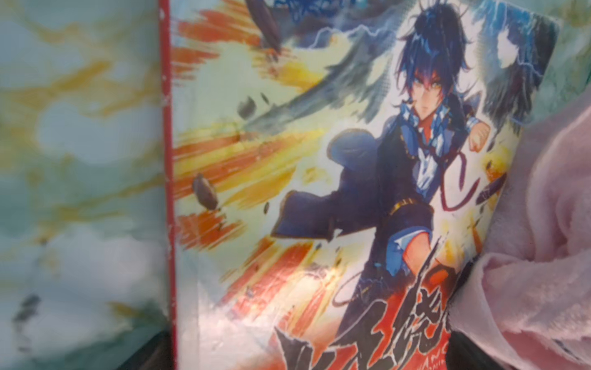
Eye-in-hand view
State how much farther from the camera the spot at pixel [381, 367] is than the spot at pixel [172, 30]. In cm, please. Reply in plain English.
That's about 7.2 centimetres.
How far back is the spot at pixel [577, 134] relative to the spot at pixel [418, 11], as seen by the camera (cm)? Reply in plain English.
Around 2.5 centimetres deeper.
In this picture, how far from the camera is the spot at pixel [155, 200] (cm)? Reply in plain English.
Depth: 8.0 centimetres.
What distance is the spot at pixel [410, 87] from the camera at (cm)? Reply in plain English.
The camera is 10.6 centimetres from the spot at pixel [410, 87].
